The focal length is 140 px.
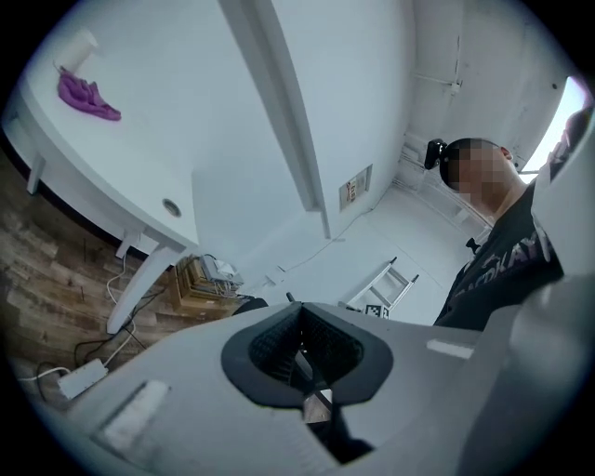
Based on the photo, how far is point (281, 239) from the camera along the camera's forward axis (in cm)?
152.3

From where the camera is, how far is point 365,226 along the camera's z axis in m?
2.03

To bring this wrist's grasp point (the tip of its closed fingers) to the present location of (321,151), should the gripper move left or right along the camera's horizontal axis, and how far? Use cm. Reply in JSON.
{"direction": "right", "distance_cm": 13.9}

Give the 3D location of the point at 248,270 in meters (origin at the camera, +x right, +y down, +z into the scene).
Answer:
(-0.577, 0.400, 1.499)

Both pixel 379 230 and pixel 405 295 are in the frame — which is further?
pixel 379 230

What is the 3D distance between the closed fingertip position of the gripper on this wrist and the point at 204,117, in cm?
88.0

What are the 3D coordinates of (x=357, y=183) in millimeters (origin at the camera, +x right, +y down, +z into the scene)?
(668, -595, 1530)

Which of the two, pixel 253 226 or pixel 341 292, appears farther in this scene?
pixel 341 292

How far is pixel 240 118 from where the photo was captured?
23.58 inches

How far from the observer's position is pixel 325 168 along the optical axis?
1039 millimetres

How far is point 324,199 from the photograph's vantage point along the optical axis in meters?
1.29

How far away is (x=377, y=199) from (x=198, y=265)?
8.265 ft

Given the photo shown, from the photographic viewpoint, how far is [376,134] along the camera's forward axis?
1110 mm

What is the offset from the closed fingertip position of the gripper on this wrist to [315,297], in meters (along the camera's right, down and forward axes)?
(0.189, 0.752, 1.602)

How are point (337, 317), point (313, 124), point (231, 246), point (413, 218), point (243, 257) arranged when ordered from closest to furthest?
1. point (337, 317)
2. point (313, 124)
3. point (231, 246)
4. point (243, 257)
5. point (413, 218)

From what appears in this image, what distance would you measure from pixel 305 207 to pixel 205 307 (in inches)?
50.19

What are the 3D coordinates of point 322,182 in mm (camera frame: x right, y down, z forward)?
(180, -428, 1117)

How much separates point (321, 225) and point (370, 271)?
900 millimetres

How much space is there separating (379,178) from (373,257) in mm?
1104

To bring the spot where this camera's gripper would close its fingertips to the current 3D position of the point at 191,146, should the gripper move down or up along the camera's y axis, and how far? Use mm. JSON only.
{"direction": "up", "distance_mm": 507}

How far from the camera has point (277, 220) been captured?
4.339ft

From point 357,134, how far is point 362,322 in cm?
134.0

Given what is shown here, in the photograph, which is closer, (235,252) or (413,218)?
(235,252)

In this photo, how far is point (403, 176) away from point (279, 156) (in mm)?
2129

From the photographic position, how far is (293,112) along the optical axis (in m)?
0.70

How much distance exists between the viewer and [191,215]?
0.38 metres

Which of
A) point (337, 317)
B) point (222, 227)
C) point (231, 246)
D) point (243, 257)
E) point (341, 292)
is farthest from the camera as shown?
point (341, 292)
